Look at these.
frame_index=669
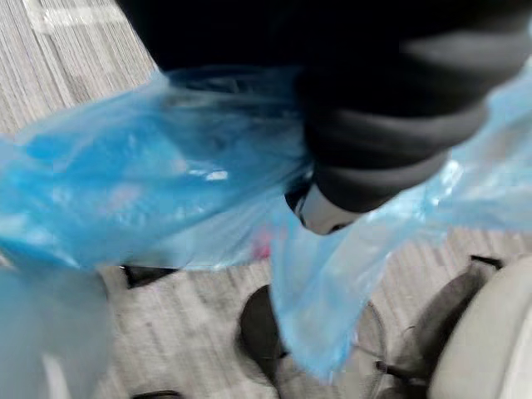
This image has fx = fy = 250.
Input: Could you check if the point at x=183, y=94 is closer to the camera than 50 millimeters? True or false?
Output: False.
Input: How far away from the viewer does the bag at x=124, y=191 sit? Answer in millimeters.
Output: 111
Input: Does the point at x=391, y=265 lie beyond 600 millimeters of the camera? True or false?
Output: True.
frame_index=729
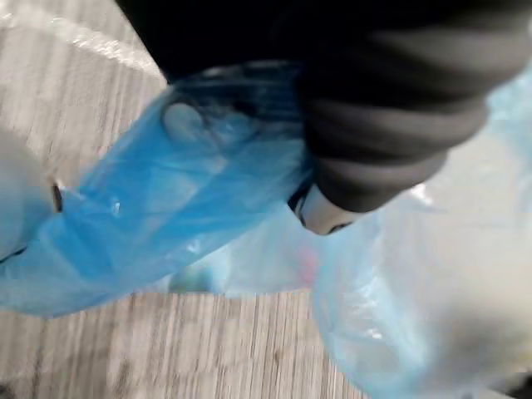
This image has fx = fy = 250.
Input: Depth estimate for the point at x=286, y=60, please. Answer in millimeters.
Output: 68
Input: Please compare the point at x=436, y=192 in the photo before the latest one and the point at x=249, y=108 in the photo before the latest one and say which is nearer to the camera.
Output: point at x=249, y=108 in the photo before the latest one
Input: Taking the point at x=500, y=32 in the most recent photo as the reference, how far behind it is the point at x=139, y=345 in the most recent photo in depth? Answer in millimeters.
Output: 469
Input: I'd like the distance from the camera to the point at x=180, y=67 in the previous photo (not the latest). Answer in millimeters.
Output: 76
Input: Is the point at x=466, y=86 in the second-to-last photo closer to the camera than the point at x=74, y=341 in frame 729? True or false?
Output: True.
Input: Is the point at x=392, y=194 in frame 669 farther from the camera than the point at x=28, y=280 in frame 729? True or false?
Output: False.
